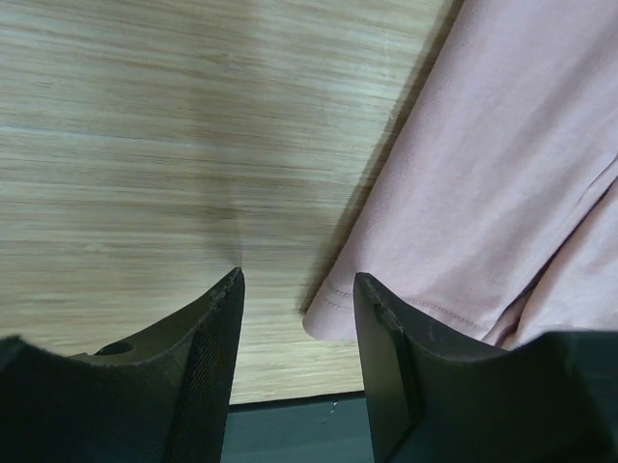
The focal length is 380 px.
finger-to-pink cloth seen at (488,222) gap (millimeters):
93
